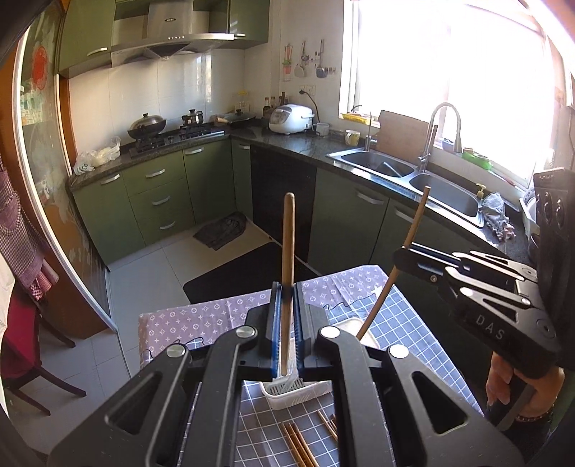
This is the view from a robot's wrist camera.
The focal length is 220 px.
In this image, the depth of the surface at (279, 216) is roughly 1.49 m.
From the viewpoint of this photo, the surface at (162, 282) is 1.36 m away.
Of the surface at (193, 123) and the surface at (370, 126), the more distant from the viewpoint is the surface at (193, 123).
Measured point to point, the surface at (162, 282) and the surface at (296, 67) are 1.96 m apart.
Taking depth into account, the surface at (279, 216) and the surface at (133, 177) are 1.06 m apart.
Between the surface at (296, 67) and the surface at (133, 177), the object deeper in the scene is the surface at (296, 67).
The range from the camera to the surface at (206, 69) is 1.53 m.
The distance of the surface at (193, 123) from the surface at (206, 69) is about 0.62 m.
